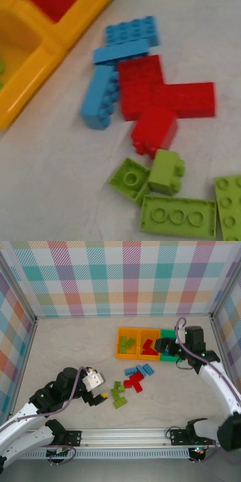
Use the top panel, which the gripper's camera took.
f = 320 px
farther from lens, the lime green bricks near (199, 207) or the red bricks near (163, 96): The red bricks
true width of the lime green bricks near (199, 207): 0.032 metres
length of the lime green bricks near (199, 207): 0.065 metres
